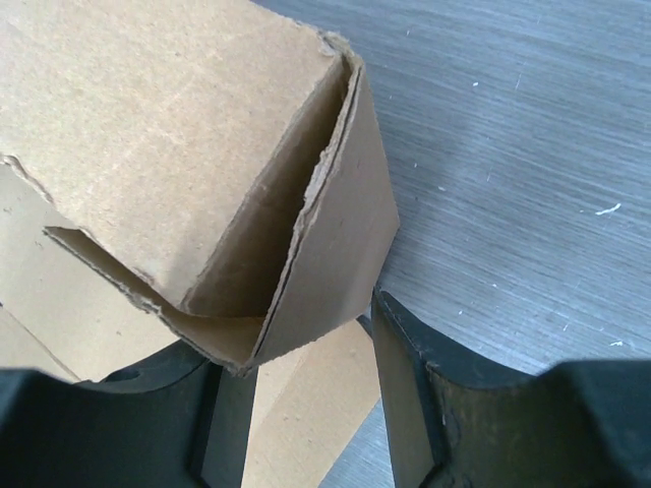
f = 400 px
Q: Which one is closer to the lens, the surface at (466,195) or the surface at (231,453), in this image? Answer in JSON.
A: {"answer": "surface at (231,453)"}
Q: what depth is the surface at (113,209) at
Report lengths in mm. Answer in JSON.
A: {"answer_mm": 86}
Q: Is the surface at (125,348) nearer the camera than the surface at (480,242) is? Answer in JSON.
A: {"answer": false}
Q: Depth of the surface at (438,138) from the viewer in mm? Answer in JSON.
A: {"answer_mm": 241}
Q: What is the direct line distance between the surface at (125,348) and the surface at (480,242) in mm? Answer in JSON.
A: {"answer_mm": 269}
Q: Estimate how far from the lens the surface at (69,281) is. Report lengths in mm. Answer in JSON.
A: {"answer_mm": 326}
